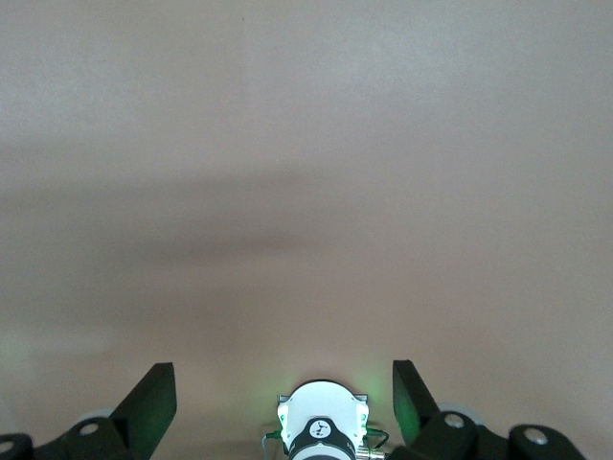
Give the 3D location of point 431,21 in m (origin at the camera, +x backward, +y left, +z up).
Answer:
(-0.548, -0.183, 0.313)

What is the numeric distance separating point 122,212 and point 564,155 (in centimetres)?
76.6

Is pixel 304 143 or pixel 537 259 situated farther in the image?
pixel 537 259

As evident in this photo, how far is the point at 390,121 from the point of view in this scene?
1.956 ft

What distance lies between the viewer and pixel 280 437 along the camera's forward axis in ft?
2.602

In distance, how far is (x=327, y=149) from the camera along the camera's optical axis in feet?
2.022

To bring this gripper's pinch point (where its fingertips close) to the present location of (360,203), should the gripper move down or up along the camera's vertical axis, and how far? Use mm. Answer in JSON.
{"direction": "up", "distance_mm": 108}

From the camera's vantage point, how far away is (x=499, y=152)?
1.973 ft

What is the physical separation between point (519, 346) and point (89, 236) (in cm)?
84.9

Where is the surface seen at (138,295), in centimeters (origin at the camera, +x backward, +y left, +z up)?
(-72.7, 33.6, -12.6)

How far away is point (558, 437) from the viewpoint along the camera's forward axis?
0.310ft

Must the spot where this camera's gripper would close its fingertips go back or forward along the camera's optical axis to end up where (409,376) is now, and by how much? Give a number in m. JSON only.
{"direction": "back", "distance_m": 0.033}

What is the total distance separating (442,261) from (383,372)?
0.263 meters

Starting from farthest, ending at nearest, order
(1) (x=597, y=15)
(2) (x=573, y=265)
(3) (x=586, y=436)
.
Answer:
(3) (x=586, y=436)
(2) (x=573, y=265)
(1) (x=597, y=15)

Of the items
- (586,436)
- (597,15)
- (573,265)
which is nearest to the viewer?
(597,15)

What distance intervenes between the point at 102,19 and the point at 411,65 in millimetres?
487

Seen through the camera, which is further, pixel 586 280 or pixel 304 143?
pixel 586 280

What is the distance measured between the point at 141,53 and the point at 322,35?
0.289m

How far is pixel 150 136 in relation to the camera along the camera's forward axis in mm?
627

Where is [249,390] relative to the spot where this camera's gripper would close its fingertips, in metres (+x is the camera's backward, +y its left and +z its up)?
(-0.623, 0.116, -0.279)

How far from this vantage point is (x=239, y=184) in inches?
25.36

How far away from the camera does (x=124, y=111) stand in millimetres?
616

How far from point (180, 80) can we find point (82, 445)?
60.0cm

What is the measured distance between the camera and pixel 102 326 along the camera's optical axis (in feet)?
2.475

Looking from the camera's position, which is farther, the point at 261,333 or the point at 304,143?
the point at 261,333

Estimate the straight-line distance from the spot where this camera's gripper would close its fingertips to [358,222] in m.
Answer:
0.506

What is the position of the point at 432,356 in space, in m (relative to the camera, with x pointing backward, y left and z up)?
(-0.733, -0.245, -0.249)
